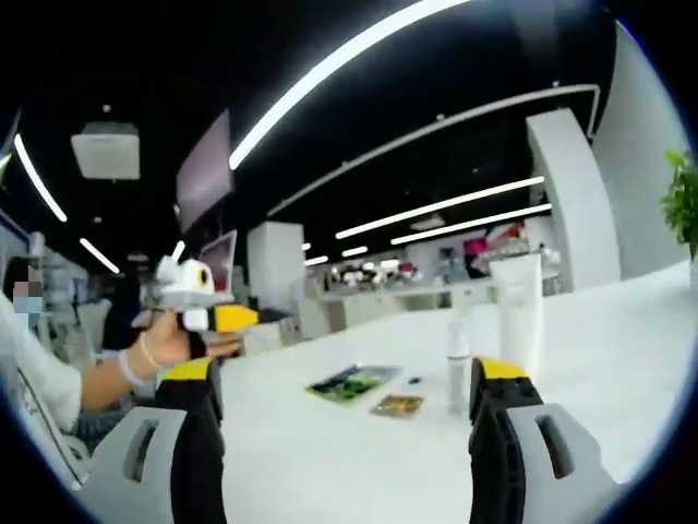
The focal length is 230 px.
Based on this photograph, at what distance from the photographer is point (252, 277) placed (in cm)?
462.4

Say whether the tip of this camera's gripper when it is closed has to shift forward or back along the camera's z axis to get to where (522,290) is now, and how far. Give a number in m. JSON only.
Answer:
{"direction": "forward", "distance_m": 0.061}

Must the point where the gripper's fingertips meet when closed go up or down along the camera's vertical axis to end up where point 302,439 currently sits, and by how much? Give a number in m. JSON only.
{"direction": "down", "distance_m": 0.165}

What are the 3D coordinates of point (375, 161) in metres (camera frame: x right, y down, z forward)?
(0.440, -1.538, 3.298)

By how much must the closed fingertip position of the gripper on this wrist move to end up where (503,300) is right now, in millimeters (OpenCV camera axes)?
(155, -14, 76)

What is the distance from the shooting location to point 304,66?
1520 mm

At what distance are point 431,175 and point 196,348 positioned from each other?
162.32 inches

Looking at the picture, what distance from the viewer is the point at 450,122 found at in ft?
6.87

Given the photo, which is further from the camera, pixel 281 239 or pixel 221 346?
pixel 281 239

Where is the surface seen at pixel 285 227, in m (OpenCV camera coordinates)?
(-1.289, -0.710, 4.696)

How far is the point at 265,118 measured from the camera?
182.1 centimetres

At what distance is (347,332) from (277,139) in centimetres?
270.4

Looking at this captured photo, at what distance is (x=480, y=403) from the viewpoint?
69mm

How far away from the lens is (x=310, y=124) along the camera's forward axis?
2437 millimetres

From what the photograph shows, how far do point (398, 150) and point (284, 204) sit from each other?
2365 mm

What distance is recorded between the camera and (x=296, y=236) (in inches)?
187.97

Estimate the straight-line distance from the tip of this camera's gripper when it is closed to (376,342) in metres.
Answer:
0.60

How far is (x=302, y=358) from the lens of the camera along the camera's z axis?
589 millimetres

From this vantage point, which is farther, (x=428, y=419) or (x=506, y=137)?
(x=506, y=137)

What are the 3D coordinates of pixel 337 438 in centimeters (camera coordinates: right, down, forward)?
(-1.1, 21.6, 22.3)

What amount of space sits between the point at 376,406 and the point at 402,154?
11.301ft

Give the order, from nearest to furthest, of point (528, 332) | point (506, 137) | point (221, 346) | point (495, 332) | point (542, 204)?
point (528, 332)
point (221, 346)
point (495, 332)
point (506, 137)
point (542, 204)

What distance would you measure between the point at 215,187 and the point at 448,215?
516.6 centimetres

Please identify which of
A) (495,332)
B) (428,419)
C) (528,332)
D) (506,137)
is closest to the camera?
(528,332)

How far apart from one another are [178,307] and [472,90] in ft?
9.37

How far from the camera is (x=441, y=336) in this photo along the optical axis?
2.008 feet

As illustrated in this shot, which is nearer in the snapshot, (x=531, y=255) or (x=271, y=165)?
(x=531, y=255)
